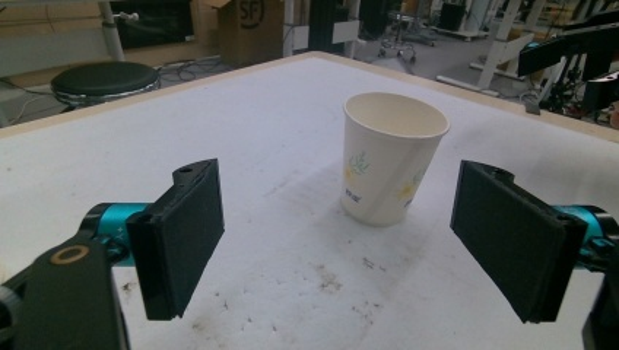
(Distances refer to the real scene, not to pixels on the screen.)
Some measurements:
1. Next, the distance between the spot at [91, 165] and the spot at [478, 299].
~0.317 metres
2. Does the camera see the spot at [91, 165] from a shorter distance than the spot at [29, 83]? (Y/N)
Y
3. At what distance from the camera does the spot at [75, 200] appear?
~0.238 metres
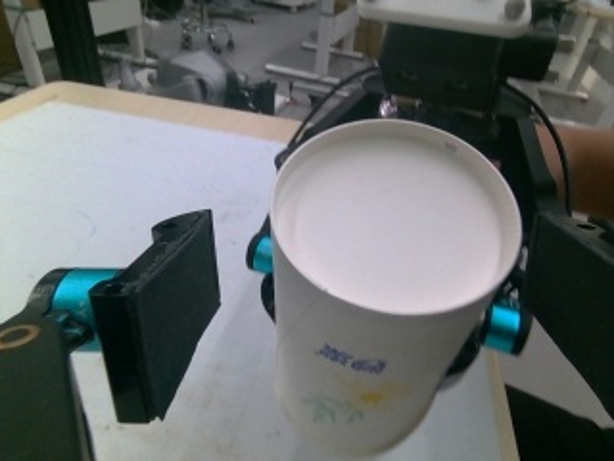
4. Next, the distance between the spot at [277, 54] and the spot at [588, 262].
~3.290 metres
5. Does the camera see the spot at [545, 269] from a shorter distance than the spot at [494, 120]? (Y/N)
Y
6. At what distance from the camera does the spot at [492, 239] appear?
~0.081 metres
